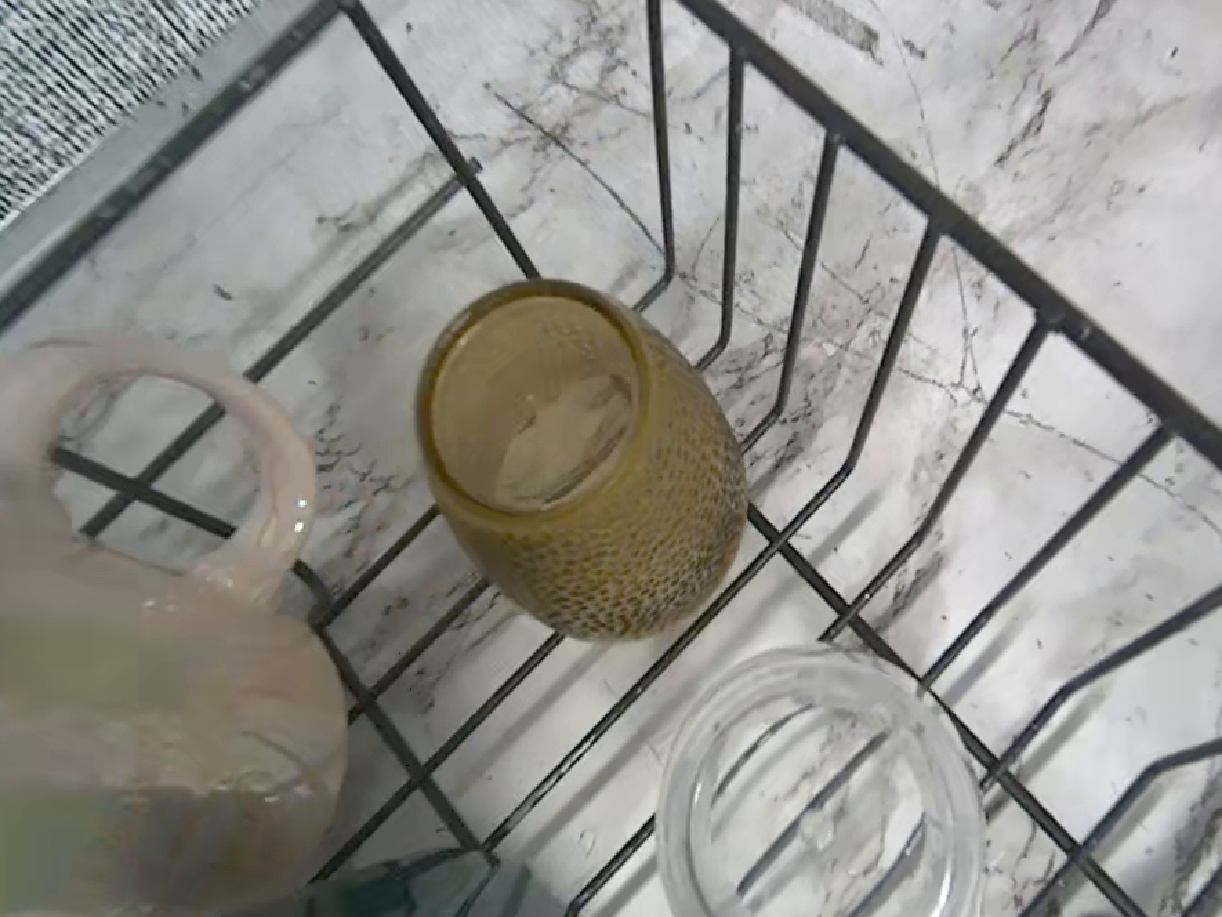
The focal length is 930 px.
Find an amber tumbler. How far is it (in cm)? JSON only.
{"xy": [580, 452], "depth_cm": 17.7}
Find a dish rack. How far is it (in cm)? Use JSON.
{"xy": [801, 568], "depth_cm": 24.2}
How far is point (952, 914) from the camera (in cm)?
15.3
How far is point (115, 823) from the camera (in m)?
0.165
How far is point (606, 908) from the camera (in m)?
0.237
